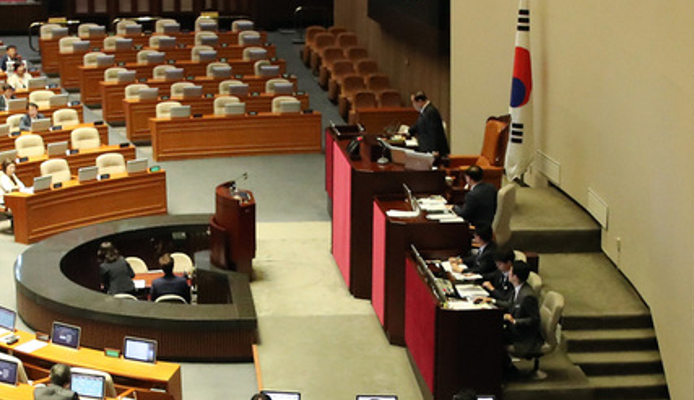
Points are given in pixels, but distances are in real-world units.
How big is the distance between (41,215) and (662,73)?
865 centimetres

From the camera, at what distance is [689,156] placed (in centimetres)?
1067

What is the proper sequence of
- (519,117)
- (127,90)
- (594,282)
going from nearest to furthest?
(594,282), (519,117), (127,90)

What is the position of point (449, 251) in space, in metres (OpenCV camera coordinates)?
(0.95, 0.48, 13.04)

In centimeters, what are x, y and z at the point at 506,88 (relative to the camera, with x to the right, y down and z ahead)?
(193, -134, 1697)

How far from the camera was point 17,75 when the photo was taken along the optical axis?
77.6 ft

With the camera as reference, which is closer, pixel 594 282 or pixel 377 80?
pixel 594 282

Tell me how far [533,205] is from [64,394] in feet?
19.6

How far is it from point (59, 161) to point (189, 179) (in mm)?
2700

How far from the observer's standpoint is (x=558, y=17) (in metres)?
14.8

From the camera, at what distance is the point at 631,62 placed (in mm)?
12236

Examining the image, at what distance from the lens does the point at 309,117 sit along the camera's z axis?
71.9ft

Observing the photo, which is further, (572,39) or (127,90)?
(127,90)

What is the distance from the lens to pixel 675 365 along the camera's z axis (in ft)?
37.5

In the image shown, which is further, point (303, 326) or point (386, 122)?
point (386, 122)

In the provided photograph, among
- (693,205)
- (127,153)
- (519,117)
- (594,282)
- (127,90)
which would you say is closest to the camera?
(693,205)

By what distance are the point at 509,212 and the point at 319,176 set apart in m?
7.20

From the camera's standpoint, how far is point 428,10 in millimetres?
20058

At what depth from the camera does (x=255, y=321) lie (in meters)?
13.3

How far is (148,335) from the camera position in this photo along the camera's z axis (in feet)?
43.7

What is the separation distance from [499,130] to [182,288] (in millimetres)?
4217

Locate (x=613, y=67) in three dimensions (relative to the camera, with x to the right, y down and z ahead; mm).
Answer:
(2443, -1214, 12826)

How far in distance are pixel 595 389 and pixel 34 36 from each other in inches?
890
